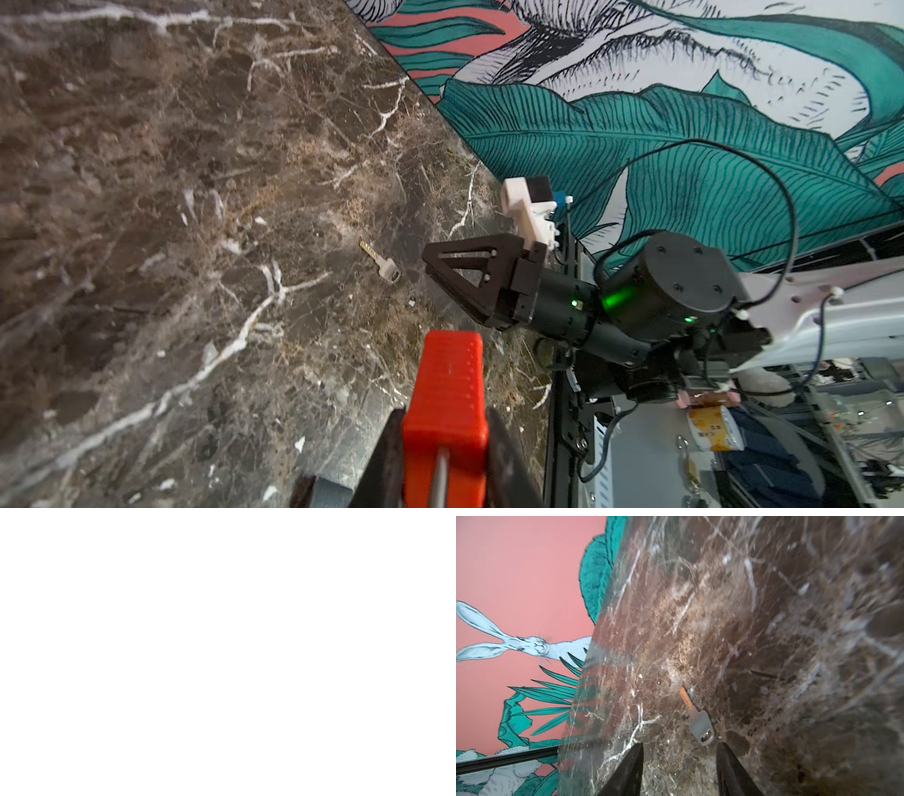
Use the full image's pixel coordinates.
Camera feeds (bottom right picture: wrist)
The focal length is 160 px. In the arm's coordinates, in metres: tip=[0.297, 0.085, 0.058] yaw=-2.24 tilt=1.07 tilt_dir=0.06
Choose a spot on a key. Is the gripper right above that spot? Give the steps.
Key: pixel (699, 722)
Spot straight below the gripper: (720, 740)
Offset right in the image ≈ -0.018 m
Offset up in the image ≈ 0.011 m
Image right, in the arm's axes = (cos(yaw), sin(yaw)) = (cos(-2.24), sin(-2.24)) = (-0.620, -0.784)
Image up, in the arm's axes = (-sin(yaw), cos(yaw)) = (0.784, -0.620)
Move = offset right × image right + offset up × image up = -0.018 × (-0.620, -0.784) + 0.011 × (0.784, -0.620) = (0.020, 0.007) m
New position = tip + move = (0.297, 0.085) + (0.020, 0.007) = (0.317, 0.092) m
Distance to move = √(0.020² + 0.007²) = 0.021 m
Lined up (within 0.02 m)? 0.021 ≥ 0.02, so no
